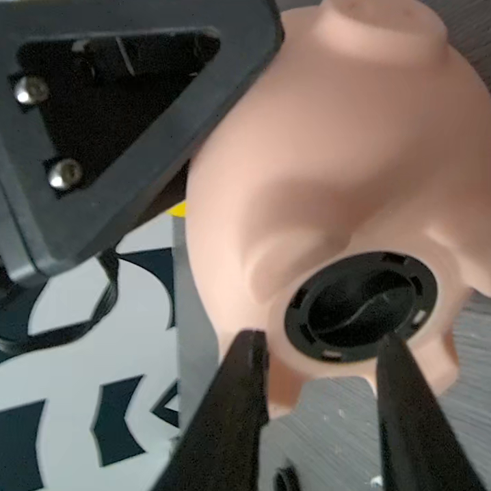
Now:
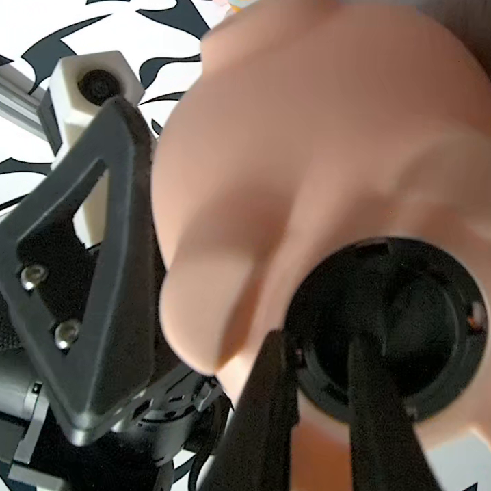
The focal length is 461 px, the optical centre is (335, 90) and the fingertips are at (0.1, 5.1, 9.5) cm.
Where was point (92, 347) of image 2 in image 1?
[102, 204]
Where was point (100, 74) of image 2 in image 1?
out of view
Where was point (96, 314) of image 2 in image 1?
[123, 176]
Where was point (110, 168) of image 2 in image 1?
[221, 48]
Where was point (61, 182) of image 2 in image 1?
[128, 16]
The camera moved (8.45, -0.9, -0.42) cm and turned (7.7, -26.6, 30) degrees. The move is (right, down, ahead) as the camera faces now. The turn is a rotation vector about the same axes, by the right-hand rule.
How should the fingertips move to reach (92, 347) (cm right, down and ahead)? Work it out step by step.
Same point in image 1: (102, 204)
Lens distortion: small
Corrected for the turn = (102, 204) rotated by (-7.7, 26.6, -30) degrees = (418, 304)
Parallax in x = 418 - 92 = 326 px
Pixels from centre = 418 - 335 = 83 px
Depth = (focal length × move right - pixels from centre × move ahead) / parallax = (461 × 8.45 - 83 × (-0.42)) / 326 = (3895.45 - (-34.86)) / 326 = 3930.31 / 326 = 12.1 cm
Right of the camera ≈ -6.4 cm
Down from the camera ≈ 6.3 cm
Offset = (right, down, depth) - fingertips = (-6.4, 6.3, 12.1) - (0.1, 5.1, 9.5) = (-6.5, 1.2, 2.6) cm
Between the fingers? no
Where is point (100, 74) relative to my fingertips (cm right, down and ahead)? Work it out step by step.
Same point in image 1: out of view, so can't triangulate
Depth by eye ≈ 21.7 cm
Right of the camera = (x - centre x) × depth / focal length = (100 - 335) × 21.7 / 461 = -11.1 cm
Down from the camera = (y - centre y) × depth / focal length = (74 - 90) × 21.7 / 461 = -0.8 cm
Offset = (right, down, depth) - fingertips = (-11.1, -0.8, 21.7) - (0.1, 5.1, 9.5) = (-11.2, -5.9, 12.2) cm
Between the fingers? no
